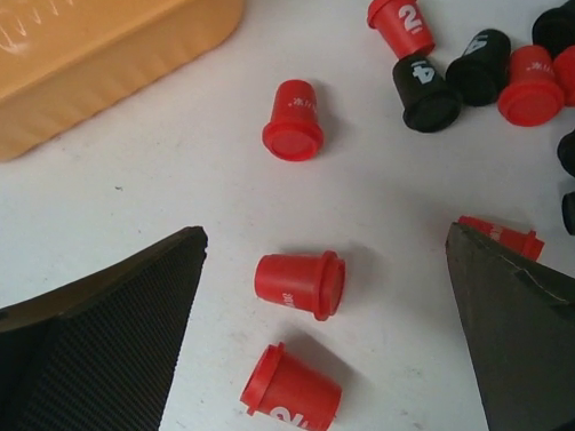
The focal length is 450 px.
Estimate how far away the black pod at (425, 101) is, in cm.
27.3
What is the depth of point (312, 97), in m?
0.28
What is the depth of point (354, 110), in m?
0.29
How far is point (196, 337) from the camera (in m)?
0.25
